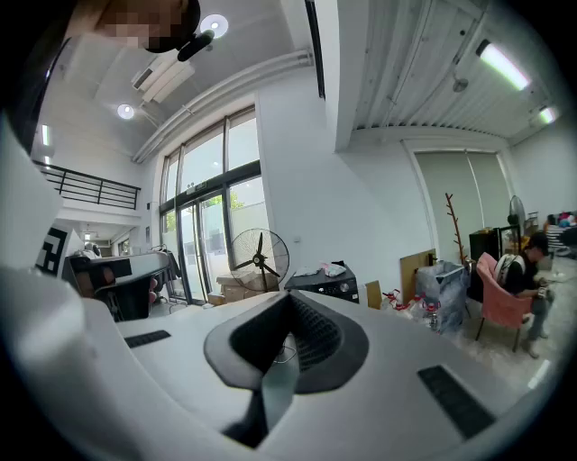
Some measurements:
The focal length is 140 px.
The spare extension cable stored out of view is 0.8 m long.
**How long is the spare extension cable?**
0.8 m

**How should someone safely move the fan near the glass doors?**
Unplug it and lift by its stand.

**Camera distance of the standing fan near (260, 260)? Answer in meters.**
1.58 m

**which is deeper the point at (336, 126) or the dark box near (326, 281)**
The point at (336, 126)

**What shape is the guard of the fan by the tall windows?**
The fan's guard is round.

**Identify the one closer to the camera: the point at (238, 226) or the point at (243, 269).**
The point at (243, 269)

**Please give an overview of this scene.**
This is a fisheye view of a bright, high-ceilinged indoor space with white walls and tall windows. A large fan stands near the glass doors, and bags and other items are on the floor. On the right, a person sits in a pink chair.

